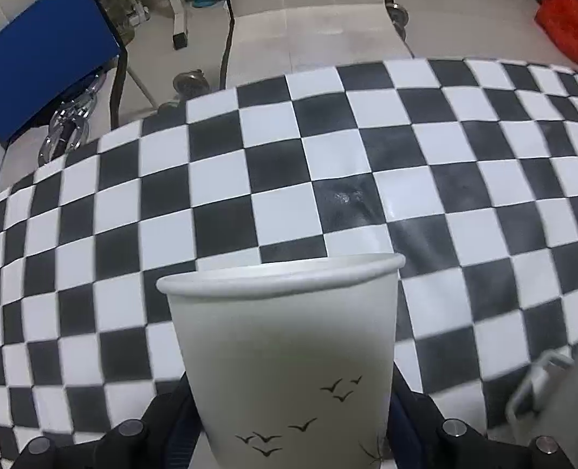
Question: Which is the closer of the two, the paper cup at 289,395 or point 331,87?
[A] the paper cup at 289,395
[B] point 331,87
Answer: A

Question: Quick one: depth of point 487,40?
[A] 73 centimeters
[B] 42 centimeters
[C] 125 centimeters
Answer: C

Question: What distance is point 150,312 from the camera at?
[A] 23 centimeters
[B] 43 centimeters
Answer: A

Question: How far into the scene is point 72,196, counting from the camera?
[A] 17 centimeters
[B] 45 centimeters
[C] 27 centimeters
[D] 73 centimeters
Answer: C

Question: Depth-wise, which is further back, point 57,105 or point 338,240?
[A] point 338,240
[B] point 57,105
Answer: B

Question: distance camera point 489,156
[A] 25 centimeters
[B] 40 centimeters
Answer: A

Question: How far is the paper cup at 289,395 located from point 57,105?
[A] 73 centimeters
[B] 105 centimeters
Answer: B

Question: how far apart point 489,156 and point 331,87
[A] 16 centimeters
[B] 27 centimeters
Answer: A

